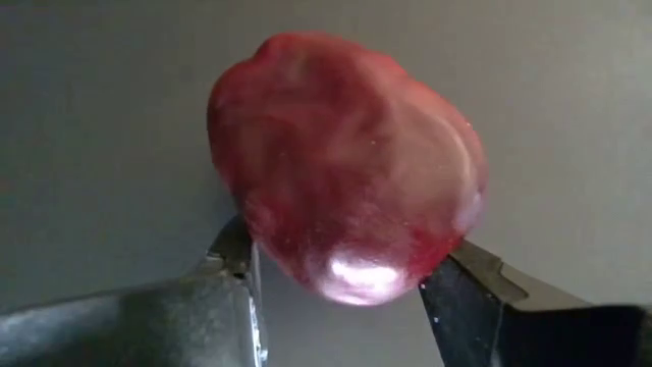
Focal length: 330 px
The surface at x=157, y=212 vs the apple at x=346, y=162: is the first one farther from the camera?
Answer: yes
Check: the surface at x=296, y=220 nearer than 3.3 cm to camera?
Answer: no
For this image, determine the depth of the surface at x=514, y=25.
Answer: about 17.3 cm
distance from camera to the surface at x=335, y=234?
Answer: about 7.5 cm
